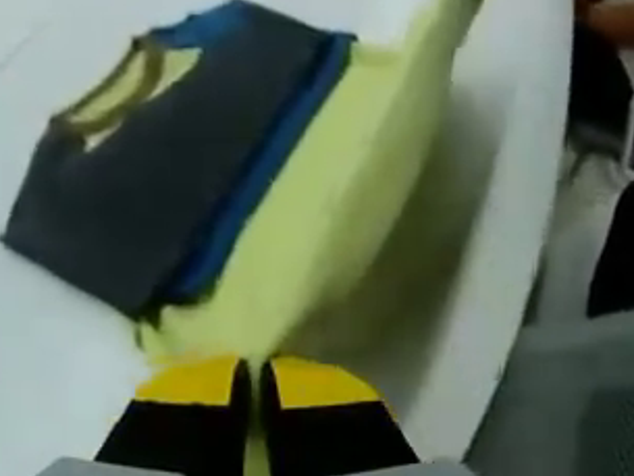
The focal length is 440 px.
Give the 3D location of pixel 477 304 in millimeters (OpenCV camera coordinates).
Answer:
(113, 49, 294)

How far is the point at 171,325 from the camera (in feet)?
0.891

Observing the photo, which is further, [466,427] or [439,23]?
[466,427]

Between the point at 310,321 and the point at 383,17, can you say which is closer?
the point at 310,321

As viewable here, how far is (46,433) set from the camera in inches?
9.25

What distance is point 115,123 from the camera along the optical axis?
0.338 meters

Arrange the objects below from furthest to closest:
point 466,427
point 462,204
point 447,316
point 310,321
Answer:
point 462,204, point 447,316, point 466,427, point 310,321

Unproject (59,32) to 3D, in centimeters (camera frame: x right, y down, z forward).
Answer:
(-29.0, -22.9, 39.9)

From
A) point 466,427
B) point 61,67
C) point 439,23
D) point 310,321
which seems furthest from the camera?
point 61,67

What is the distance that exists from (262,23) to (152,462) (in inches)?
16.00

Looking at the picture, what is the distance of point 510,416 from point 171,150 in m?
0.312

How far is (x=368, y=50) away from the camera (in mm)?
391

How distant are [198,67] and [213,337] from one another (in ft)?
0.794

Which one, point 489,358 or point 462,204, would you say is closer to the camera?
point 489,358

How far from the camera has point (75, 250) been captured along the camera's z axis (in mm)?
282

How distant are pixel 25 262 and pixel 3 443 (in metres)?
0.142

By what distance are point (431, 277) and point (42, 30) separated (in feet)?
1.602

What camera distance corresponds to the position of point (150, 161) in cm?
31.7

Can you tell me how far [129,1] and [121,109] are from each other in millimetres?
183

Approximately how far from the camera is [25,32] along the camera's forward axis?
400mm

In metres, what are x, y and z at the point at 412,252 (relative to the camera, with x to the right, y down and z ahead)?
(0.068, 0.011, 0.308)

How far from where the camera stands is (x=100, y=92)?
0.355 meters

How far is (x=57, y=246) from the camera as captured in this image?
0.284 metres
